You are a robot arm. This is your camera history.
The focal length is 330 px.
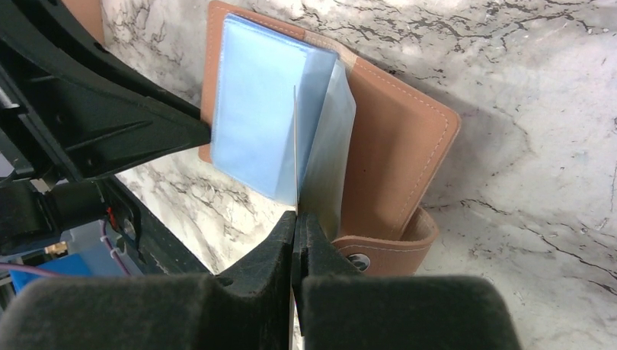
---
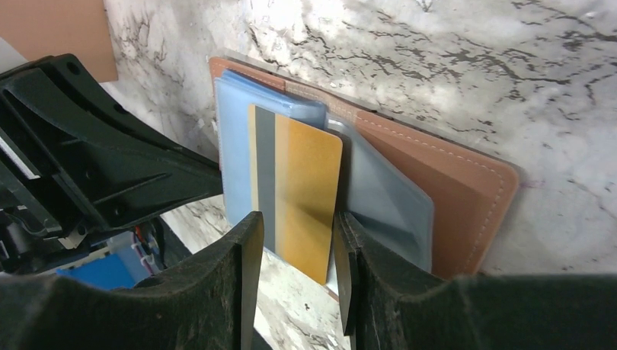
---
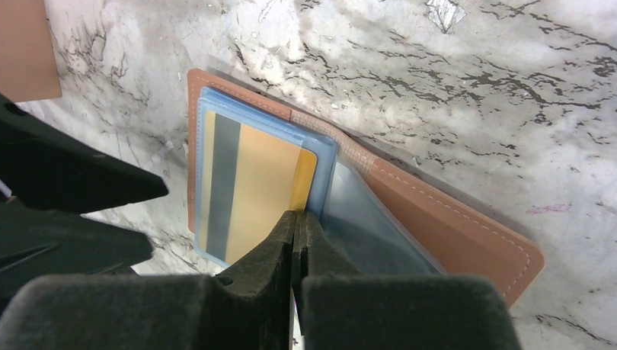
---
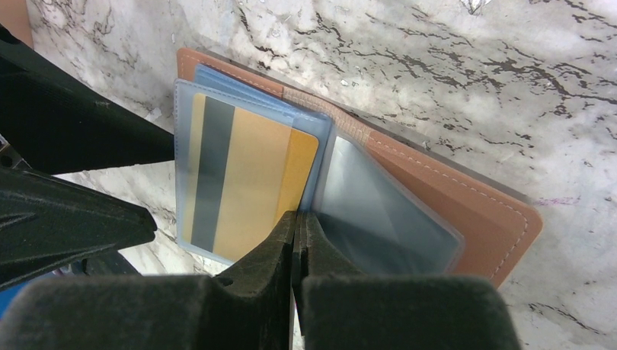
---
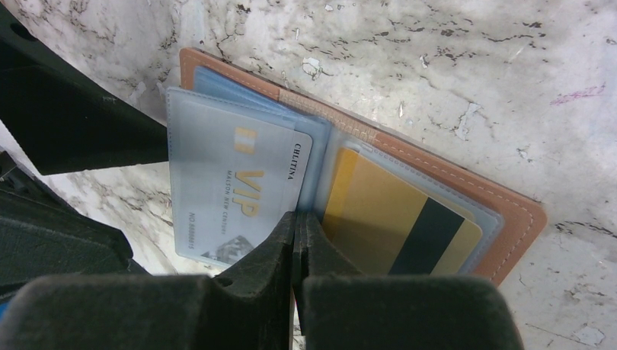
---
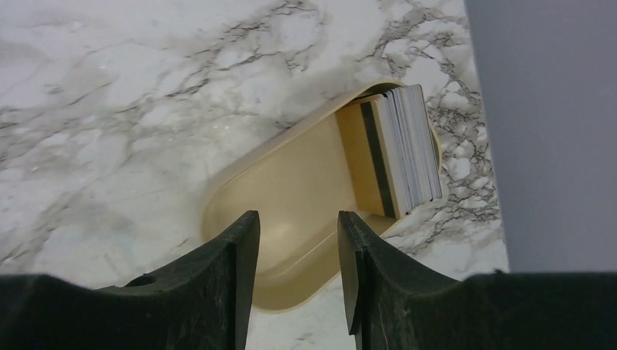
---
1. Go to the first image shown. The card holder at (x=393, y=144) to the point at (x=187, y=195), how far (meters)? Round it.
Roughly 0.23 meters in a straight line.
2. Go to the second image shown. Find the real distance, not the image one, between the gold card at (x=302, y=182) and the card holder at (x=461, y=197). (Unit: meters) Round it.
Just about 0.07 meters.
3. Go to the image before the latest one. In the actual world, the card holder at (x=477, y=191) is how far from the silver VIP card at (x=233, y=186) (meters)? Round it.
It's about 0.10 meters.
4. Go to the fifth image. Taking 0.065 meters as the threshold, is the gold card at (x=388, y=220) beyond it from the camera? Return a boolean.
true
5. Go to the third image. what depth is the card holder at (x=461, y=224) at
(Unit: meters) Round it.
Around 0.11 meters.
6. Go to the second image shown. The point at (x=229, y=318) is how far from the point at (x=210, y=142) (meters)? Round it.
That's roughly 0.17 meters.
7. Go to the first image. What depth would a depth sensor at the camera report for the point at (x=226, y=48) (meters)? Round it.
About 0.18 meters from the camera.
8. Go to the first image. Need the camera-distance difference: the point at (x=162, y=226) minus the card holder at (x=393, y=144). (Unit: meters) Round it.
Estimated 0.24 meters.
